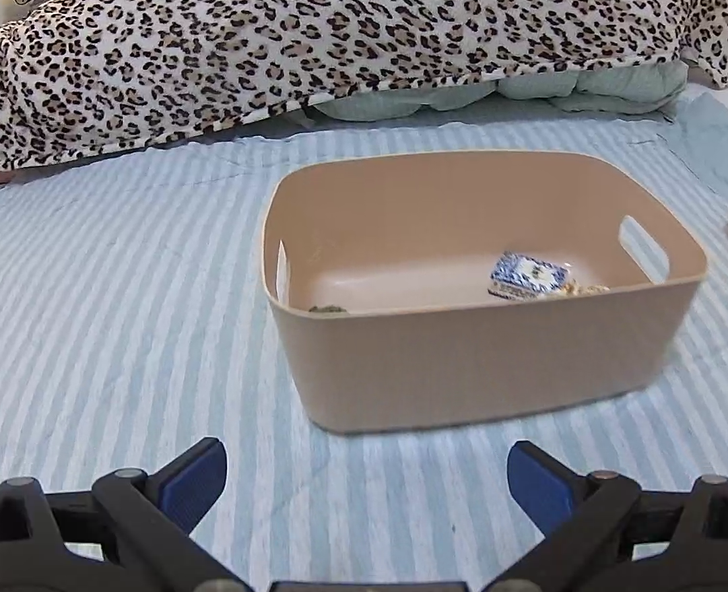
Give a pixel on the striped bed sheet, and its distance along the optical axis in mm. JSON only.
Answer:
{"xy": [65, 324], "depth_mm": 420}

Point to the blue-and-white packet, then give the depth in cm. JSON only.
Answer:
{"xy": [530, 276], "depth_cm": 42.8}

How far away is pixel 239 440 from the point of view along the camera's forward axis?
12.97 inches

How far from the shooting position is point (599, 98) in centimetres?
78.4

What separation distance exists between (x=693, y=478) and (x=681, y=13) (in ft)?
2.490

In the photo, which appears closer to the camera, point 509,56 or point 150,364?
point 150,364

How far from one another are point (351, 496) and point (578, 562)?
252 millimetres

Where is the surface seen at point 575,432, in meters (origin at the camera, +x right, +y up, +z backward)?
(0.148, -0.094, -0.319)

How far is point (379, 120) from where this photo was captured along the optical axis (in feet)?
2.480

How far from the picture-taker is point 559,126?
0.709m

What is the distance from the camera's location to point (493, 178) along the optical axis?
429mm

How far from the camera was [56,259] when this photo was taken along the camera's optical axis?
508 millimetres

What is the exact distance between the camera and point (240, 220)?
21.59 inches

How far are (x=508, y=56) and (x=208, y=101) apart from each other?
1.479 feet

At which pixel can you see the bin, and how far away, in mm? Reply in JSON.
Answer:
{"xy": [486, 358], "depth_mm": 281}

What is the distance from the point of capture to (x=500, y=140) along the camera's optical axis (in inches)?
27.16

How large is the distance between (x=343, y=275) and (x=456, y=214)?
117 millimetres

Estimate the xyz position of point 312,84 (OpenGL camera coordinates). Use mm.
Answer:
(-76, 309, -686)

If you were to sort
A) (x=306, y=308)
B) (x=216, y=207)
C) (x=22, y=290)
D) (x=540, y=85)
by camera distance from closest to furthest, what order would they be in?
(x=306, y=308) < (x=22, y=290) < (x=216, y=207) < (x=540, y=85)

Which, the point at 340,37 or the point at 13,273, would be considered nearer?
the point at 13,273
